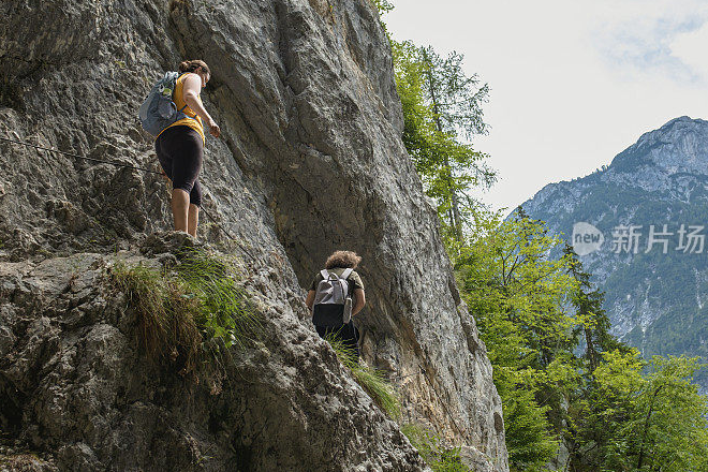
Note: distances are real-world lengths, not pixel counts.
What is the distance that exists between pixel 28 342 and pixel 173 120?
94.9 inches

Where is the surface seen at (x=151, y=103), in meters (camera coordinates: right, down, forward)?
(-1.86, -1.22, 5.56)

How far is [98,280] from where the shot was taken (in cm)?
437

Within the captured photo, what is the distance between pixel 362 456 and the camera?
204 inches

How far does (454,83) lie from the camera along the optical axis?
31854 mm

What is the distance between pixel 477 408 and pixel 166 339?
8841 mm

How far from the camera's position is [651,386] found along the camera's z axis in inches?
724

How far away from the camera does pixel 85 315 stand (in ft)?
13.8

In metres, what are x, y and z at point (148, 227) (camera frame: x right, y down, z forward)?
(-1.91, -0.07, 5.63)

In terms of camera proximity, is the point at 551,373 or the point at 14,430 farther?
the point at 551,373

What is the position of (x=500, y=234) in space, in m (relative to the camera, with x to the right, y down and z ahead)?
(6.08, -0.07, 24.31)

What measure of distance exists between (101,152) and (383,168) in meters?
5.99

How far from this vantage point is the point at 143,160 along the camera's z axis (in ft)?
19.6

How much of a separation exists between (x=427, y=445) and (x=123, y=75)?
18.2ft

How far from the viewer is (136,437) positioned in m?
4.05

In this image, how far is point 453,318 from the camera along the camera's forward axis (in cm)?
1229

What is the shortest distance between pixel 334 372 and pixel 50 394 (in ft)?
7.56

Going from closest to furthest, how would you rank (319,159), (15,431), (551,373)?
1. (15,431)
2. (319,159)
3. (551,373)

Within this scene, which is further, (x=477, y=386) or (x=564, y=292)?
(x=564, y=292)

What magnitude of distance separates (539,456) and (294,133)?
1261cm

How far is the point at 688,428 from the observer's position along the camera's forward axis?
17618 mm

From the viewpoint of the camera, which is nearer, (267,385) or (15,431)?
(15,431)

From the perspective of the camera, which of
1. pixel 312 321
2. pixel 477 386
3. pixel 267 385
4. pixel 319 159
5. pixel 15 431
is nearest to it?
pixel 15 431
